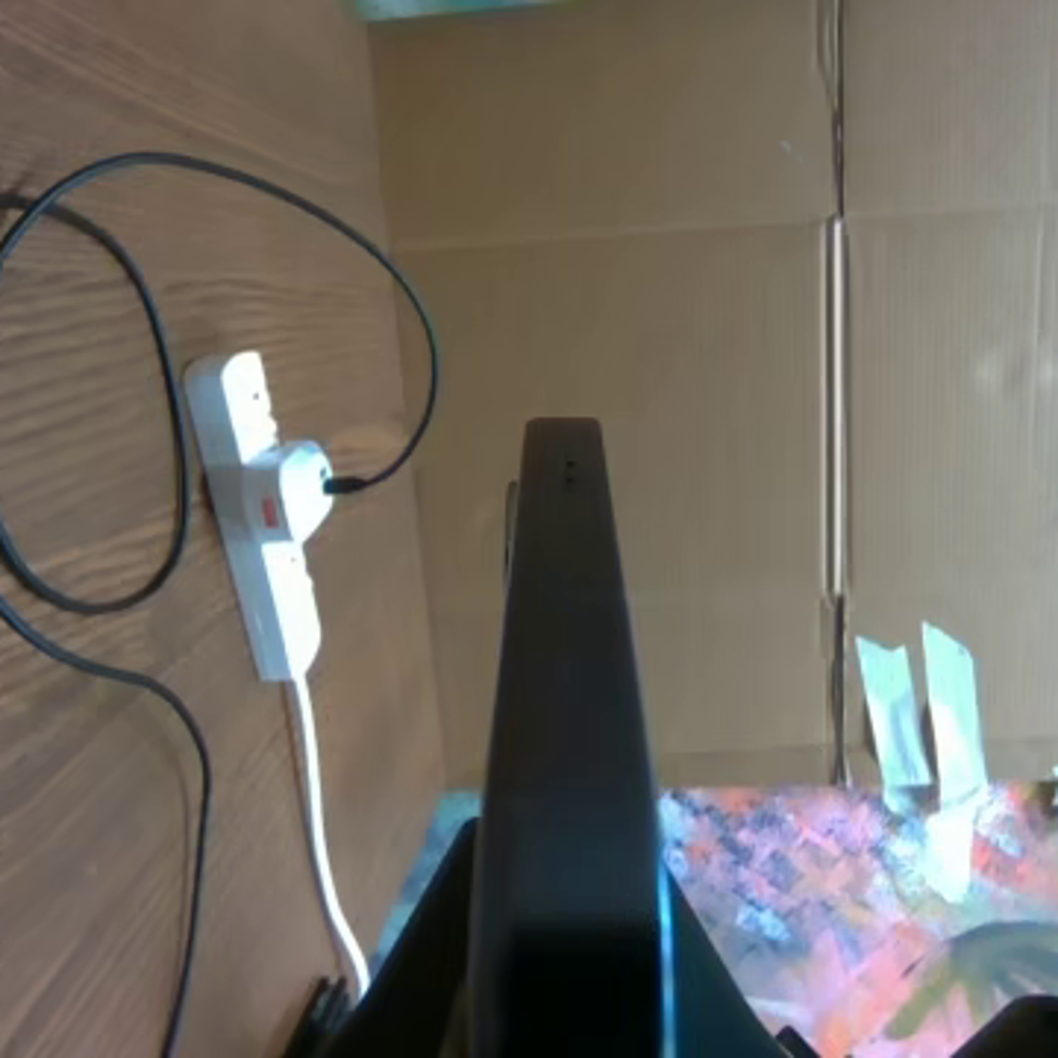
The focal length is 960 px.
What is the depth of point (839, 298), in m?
0.92
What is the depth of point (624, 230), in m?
0.92
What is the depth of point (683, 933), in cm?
7.0
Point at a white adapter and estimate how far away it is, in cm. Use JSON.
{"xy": [268, 471], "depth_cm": 53.6}
